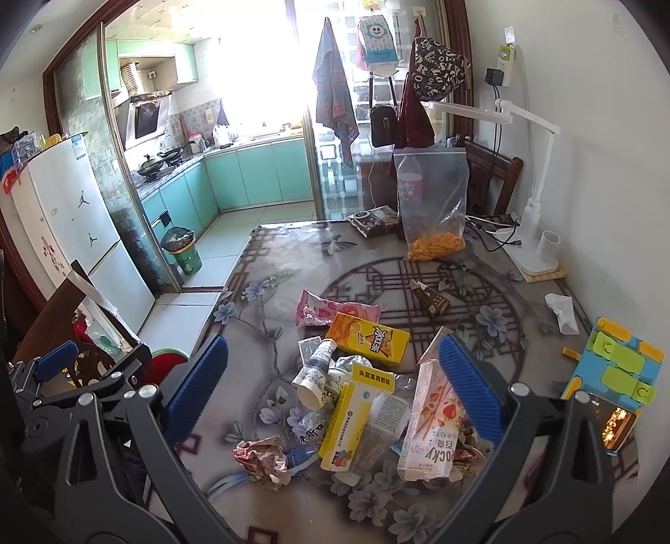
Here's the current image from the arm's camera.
Which is farther away in this picture, the spot at x=542, y=290 or the spot at x=484, y=199?
spot at x=484, y=199
Is it the spot at x=392, y=293 or the spot at x=478, y=132 that's farther from the camera?
spot at x=478, y=132
Is the distance from the camera to the spot at x=521, y=243 smaller than the distance from the camera to the spot at x=182, y=296?
Yep
At what distance from the camera does the spot at x=292, y=474 appear? Measure in m. A rough figure will do.
0.27
Give me the direct distance from the spot at x=182, y=296 to the spot at x=542, y=290. Measure in m. A rough figure will do.
2.13
